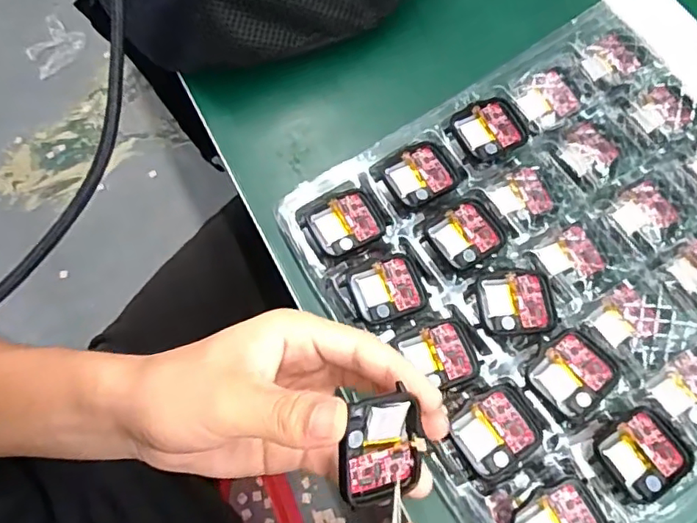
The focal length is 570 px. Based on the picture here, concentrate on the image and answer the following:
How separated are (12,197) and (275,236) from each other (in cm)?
107.9

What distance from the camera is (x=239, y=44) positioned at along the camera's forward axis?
396mm

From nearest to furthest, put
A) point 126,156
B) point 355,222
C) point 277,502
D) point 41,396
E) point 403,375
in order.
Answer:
point 403,375 < point 41,396 < point 355,222 < point 277,502 < point 126,156

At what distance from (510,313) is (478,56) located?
0.223 meters

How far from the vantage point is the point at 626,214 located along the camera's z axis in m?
0.345

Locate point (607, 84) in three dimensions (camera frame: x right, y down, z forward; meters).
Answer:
(0.170, -0.117, 0.375)

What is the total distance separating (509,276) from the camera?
0.327 m

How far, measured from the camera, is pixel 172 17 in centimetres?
40.0

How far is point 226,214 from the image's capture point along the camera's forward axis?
1.969ft

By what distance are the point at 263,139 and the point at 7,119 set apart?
115.7 cm

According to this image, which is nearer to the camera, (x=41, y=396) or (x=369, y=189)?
(x=41, y=396)

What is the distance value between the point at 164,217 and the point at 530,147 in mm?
1033

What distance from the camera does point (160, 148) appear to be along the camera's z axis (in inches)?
49.49

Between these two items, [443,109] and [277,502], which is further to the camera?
[277,502]

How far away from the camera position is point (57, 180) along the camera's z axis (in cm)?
122.8

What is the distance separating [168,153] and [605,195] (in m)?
1.083

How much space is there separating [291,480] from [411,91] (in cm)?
77.3

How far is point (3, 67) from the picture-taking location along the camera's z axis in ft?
4.390

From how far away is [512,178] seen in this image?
359mm

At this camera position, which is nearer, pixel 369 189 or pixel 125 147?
pixel 369 189

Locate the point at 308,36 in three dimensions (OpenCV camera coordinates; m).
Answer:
(-0.028, -0.159, 0.401)

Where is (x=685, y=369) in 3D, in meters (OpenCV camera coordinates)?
(0.182, 0.058, 0.308)

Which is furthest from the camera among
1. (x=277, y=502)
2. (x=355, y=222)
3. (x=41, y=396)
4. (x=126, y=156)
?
(x=126, y=156)
